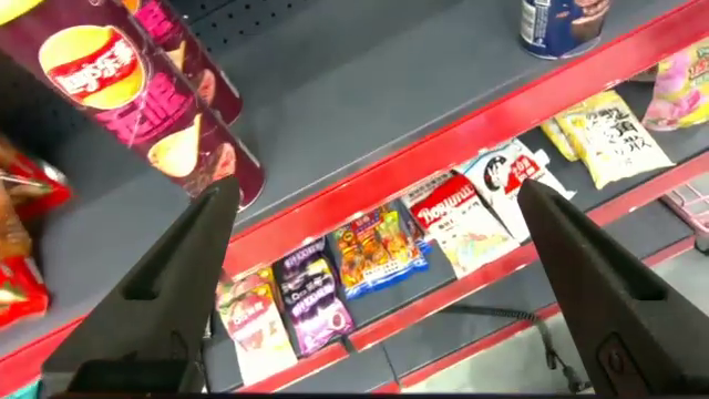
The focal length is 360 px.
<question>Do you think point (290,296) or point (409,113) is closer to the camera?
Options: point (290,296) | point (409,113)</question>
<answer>point (409,113)</answer>
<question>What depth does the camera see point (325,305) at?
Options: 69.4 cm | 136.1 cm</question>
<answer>69.4 cm</answer>
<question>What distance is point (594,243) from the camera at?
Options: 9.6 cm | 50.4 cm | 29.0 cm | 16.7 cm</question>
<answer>9.6 cm</answer>
